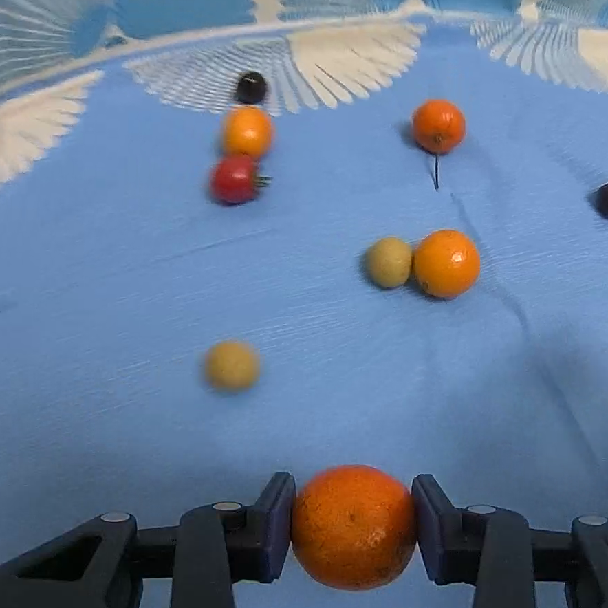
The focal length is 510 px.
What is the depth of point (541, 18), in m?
0.460
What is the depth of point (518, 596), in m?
0.068
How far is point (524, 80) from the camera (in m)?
0.396
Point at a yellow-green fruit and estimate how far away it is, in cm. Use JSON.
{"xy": [391, 257], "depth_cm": 27.9}
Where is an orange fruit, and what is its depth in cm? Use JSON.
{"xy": [353, 518], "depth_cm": 11.9}
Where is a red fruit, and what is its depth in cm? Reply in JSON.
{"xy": [234, 183], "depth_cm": 29.4}
